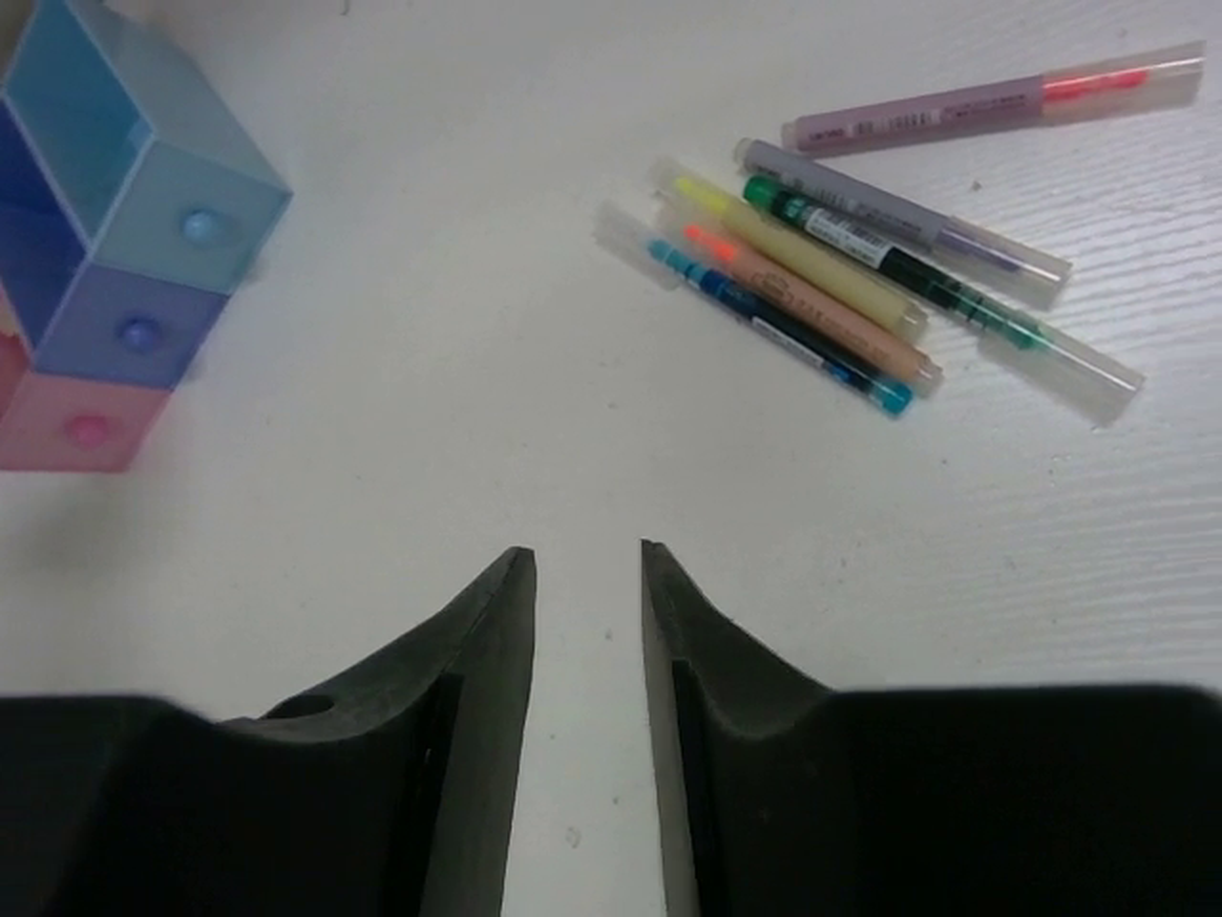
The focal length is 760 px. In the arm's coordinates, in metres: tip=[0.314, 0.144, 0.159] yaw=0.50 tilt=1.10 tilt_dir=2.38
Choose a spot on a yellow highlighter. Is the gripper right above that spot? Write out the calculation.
Yellow highlighter: at (812, 262)
Where the gripper would land: (800, 563)
Error right in the image: about 0.015 m
Error up in the image: about 0.100 m
Image right, in the arm's axes = (cos(yaw), sin(yaw)) = (cos(0.50), sin(0.50)) = (0.878, 0.479)
Image up, in the arm's axes = (-sin(yaw), cos(yaw)) = (-0.479, 0.878)
Move = error right * image right + error up * image up = 0.015 * (0.878, 0.479) + 0.100 * (-0.479, 0.878) = (-0.035, 0.095) m
Target = tip + move = (0.314, 0.144) + (-0.035, 0.095) = (0.279, 0.239) m
Length of the move = sqrt((-0.035)^2 + 0.095^2) = 0.101 m
Lined up (within 0.02 m)? 0.101 >= 0.02, so no
